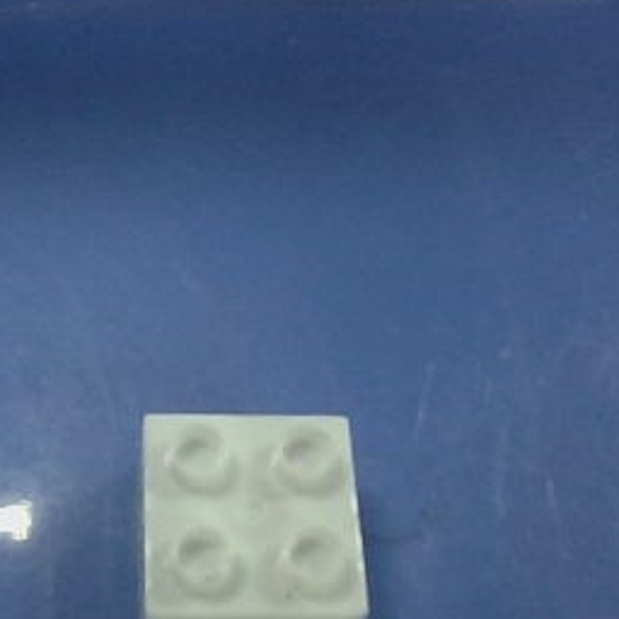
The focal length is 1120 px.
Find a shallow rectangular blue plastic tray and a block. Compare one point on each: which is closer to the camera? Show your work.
Shallow rectangular blue plastic tray: at (508, 141), depth ≈ 22.9 cm
Block: at (250, 516), depth ≈ 16.4 cm
Compare the depths: 16.4 < 22.9
Closer: block
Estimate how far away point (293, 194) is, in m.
0.220
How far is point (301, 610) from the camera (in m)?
0.158
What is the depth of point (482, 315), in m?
0.209
